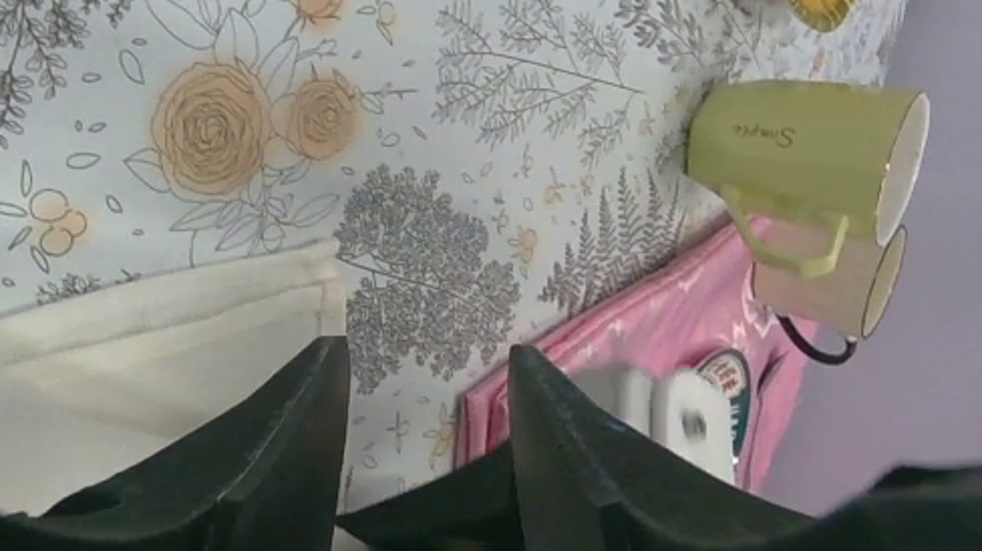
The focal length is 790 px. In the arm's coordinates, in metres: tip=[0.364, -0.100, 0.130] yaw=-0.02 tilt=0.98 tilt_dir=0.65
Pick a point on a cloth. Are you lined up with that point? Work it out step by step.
Cloth: at (697, 306)
Going straight down, the gripper lands at: (123, 241)
Gap right in the picture ≈ 0.362 m
Gap up in the picture ≈ -0.123 m
Picture right, in the arm's axes = (cos(yaw), sin(yaw)) = (cos(-0.02), sin(-0.02)) = (1.000, -0.020)
Picture up, in the arm's axes = (-sin(yaw), cos(yaw)) = (0.020, 1.000)
Move = gap right × picture right + gap up × picture up = 0.362 × (1.000, -0.020) + (-0.123) × (0.020, 1.000) = (0.360, -0.130) m
New position = tip + move = (0.364, -0.100) + (0.360, -0.130) = (0.724, -0.230) m
Length of the move = √(0.360² + (-0.130)²) = 0.383 m
Lined up (within 0.02 m)? 0.383 ≥ 0.02, so no
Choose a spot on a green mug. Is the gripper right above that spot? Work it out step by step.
Green mug: at (813, 153)
Going straight down, the gripper lands at: (123, 241)
Gap right in the picture ≈ 0.332 m
Gap up in the picture ≈ -0.012 m, after correcting for the viewing angle (in raw pixels, the point is above the landing spot)
Picture right, in the arm's axes = (cos(yaw), sin(yaw)) = (cos(-0.02), sin(-0.02)) = (1.000, -0.020)
Picture up, in the arm's axes = (-sin(yaw), cos(yaw)) = (0.020, 1.000)
Move = gap right × picture right + gap up × picture up = 0.332 × (1.000, -0.020) + (-0.012) × (0.020, 1.000) = (0.332, -0.019) m
New position = tip + move = (0.364, -0.100) + (0.332, -0.019) = (0.696, -0.119) m
Length of the move = √(0.332² + (-0.019)²) = 0.333 m
Lined up (within 0.02 m)? 0.333 ≥ 0.02, so no
